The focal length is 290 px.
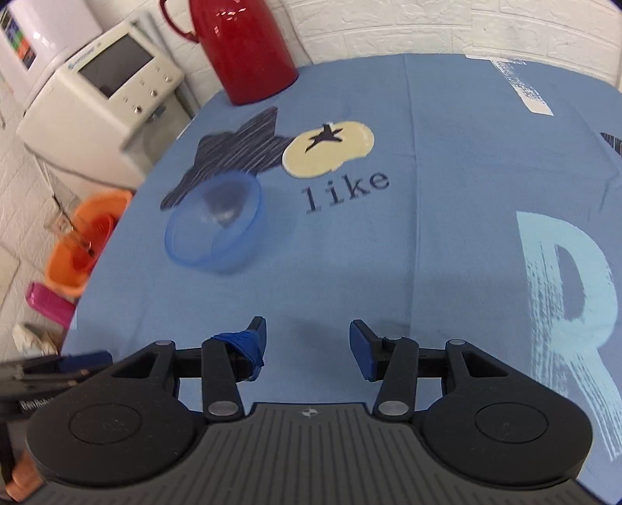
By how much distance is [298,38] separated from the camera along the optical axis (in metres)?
0.442

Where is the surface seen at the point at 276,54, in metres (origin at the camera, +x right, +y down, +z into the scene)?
(-0.058, -0.339, 0.408)

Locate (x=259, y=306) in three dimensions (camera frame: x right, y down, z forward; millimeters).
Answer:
(-42, 43, 232)

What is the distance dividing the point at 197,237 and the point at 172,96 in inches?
20.08

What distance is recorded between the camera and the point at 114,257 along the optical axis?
34.2 centimetres

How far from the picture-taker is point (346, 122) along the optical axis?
1.098ft

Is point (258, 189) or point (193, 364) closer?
point (193, 364)

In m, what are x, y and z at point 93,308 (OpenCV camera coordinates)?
(-0.291, 0.073, 0.303)

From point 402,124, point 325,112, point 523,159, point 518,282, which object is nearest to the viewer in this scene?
point 518,282

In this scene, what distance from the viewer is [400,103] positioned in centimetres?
32.7

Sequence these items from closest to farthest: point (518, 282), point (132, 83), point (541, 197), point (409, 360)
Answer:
1. point (409, 360)
2. point (518, 282)
3. point (541, 197)
4. point (132, 83)

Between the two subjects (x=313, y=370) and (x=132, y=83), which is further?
(x=132, y=83)

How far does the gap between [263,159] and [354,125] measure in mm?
119

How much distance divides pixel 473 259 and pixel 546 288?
66 millimetres

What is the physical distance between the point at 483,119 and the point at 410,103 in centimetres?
9.6

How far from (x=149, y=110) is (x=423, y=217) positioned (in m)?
0.537

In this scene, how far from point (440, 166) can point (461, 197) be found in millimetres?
43

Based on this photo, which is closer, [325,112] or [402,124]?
[402,124]

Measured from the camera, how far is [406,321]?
0.621 ft

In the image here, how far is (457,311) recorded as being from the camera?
18.1 centimetres

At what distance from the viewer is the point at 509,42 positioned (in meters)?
0.318

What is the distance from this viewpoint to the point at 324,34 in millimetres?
428

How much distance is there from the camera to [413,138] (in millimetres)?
285
